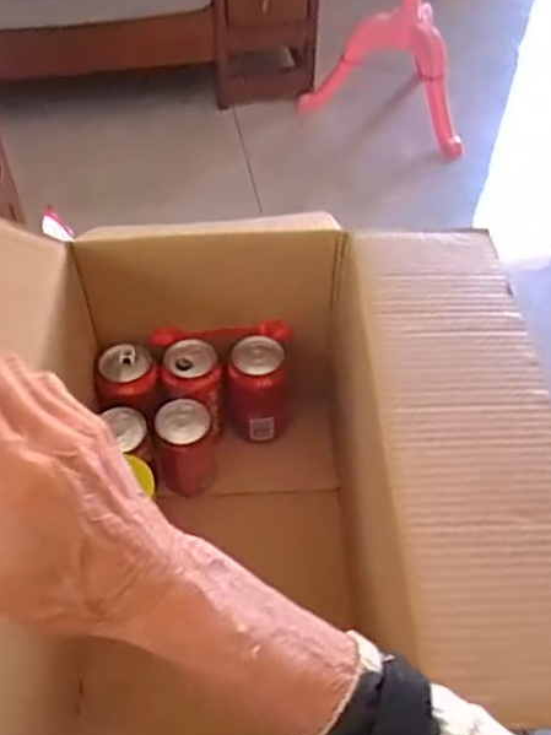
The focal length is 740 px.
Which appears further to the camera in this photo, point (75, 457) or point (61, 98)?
point (61, 98)

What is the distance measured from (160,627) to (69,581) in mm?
39

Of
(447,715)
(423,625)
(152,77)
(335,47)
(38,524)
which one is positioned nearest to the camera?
(38,524)

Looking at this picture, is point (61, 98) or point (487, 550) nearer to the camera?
point (487, 550)

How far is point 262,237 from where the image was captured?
0.74 metres

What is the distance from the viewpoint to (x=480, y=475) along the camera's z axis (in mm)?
524

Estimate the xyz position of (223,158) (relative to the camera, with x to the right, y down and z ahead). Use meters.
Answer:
(-0.131, -0.525, 1.877)

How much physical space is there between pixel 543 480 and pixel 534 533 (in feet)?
0.14

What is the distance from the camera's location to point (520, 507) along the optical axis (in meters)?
0.50

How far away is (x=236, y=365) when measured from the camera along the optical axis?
2.522 feet

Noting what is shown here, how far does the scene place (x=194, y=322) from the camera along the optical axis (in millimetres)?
799

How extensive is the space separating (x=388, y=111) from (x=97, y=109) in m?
0.77

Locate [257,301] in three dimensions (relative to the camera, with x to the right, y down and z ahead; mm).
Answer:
(-20, -69, 778)

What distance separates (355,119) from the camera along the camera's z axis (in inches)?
69.46

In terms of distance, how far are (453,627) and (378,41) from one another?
1522 mm

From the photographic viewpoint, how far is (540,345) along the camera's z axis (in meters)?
1.44

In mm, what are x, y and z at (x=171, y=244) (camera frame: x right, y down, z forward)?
(-107, -126, 759)

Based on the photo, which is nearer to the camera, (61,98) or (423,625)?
(423,625)

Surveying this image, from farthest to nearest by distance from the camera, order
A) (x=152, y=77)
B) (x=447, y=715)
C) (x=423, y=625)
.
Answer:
(x=152, y=77), (x=423, y=625), (x=447, y=715)

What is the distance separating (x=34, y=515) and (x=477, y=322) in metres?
0.44

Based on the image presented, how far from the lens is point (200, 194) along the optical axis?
75.89 inches

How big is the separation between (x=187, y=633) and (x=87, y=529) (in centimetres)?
5.4

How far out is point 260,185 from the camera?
184.1cm
